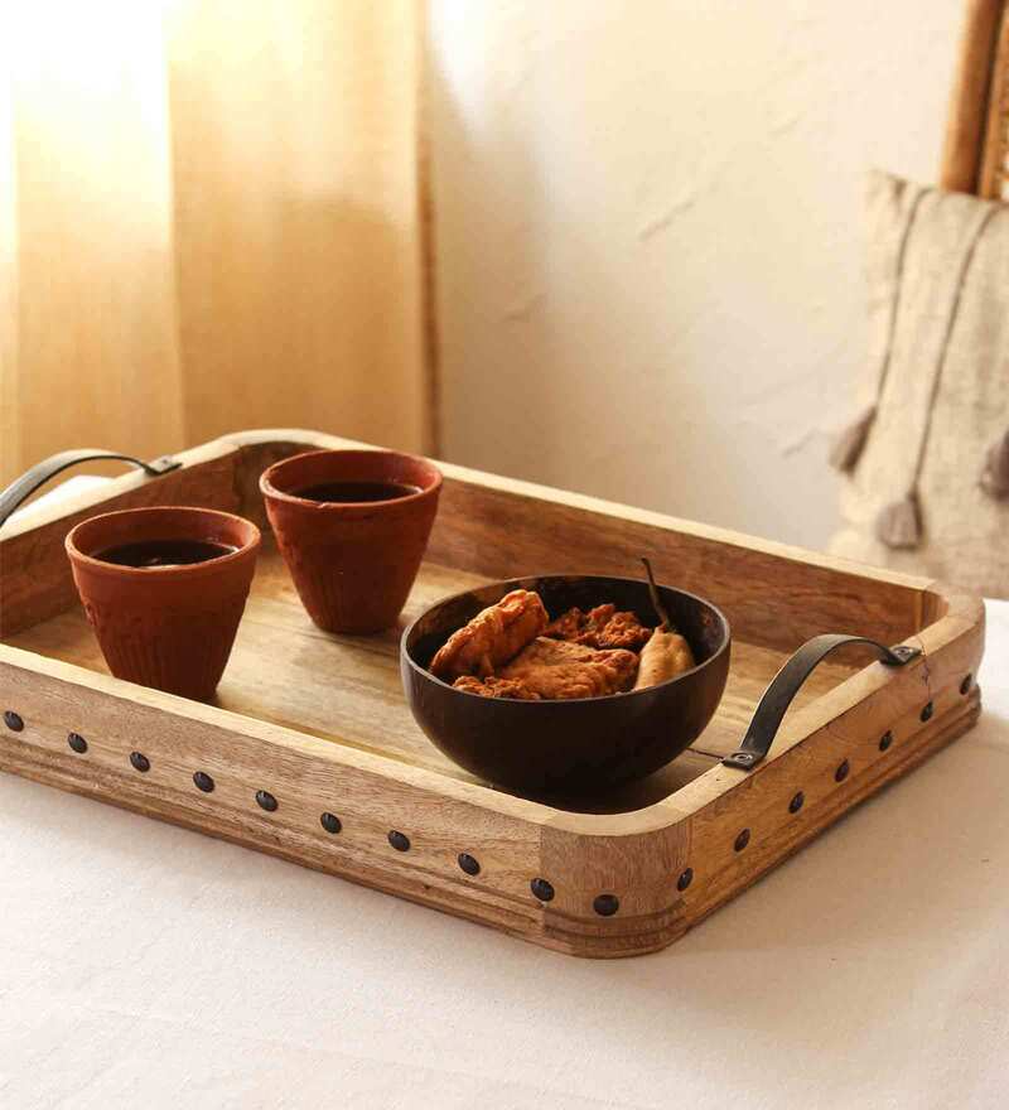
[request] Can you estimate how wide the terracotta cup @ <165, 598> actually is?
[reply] 0.073 m
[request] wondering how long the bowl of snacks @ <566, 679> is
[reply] Looks like 0.128 m.
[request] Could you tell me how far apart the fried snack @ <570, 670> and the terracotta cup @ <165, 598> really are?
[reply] Around 0.180 m.
